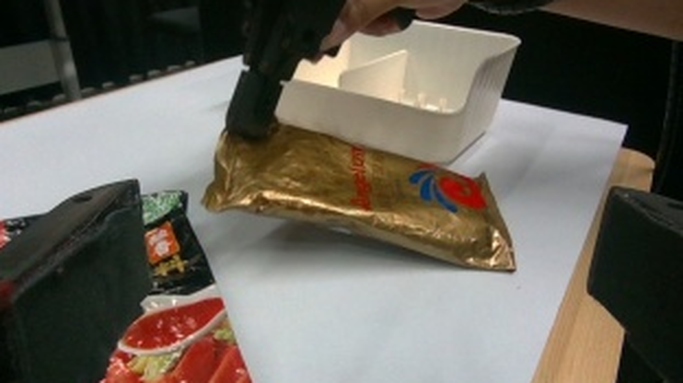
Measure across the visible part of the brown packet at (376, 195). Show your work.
True size ~ 18.7 cm
Endpoints: (216, 160), (504, 224)
Size in pixels = sqrt((504 - 216)**2 + (224 - 160)**2) = 295 px
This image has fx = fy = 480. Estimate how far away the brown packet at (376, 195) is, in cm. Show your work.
Distance from the camera = focal length * true size / size in pixels = 480 * 18.7 / 295 = 30.4 cm
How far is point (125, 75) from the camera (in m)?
2.395
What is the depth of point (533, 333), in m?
0.249
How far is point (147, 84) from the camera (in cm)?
57.6
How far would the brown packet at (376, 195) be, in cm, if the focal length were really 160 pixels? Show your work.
Distance from the camera = focal length * true size / size in pixels = 160 * 18.7 / 295 = 10.1 cm
